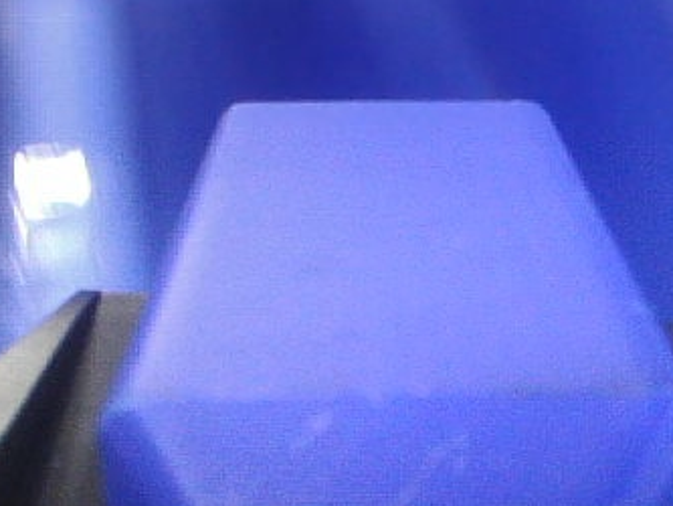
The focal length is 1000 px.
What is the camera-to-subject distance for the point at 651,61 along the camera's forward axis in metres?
0.370

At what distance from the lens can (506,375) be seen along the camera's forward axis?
0.250 feet

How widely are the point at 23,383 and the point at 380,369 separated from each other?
0.037 meters

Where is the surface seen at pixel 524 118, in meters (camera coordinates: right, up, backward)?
(0.024, 0.017, -0.124)

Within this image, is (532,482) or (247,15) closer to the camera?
(532,482)

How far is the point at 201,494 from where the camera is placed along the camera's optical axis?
70 mm

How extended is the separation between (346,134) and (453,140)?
13mm

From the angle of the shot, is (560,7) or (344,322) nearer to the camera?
(344,322)

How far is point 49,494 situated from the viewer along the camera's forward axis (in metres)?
0.089

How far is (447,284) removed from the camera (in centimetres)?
8.8

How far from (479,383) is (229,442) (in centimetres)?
1.9

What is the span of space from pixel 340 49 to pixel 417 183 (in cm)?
45.3

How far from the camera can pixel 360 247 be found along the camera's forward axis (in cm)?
9.4

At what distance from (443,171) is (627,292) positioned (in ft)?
0.092

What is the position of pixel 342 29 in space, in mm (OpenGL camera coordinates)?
(3, 126, -554)

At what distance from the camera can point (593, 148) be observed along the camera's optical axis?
42.6 centimetres

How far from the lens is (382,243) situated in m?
0.094

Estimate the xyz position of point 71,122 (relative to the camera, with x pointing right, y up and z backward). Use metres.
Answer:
(-0.133, 0.066, -0.505)

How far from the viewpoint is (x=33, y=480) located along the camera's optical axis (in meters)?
0.090

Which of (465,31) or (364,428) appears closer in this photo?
(364,428)

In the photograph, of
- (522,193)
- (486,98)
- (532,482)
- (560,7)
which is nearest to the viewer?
(532,482)

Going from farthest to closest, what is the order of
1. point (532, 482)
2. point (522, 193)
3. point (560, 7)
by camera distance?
point (560, 7), point (522, 193), point (532, 482)

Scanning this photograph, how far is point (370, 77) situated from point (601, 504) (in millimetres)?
478
